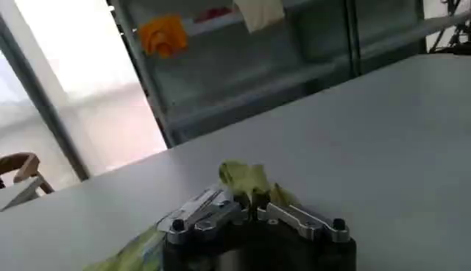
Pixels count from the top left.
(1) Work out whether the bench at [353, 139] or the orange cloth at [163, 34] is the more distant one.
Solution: The orange cloth is the more distant one.
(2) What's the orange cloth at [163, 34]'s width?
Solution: About 18.9 cm across.
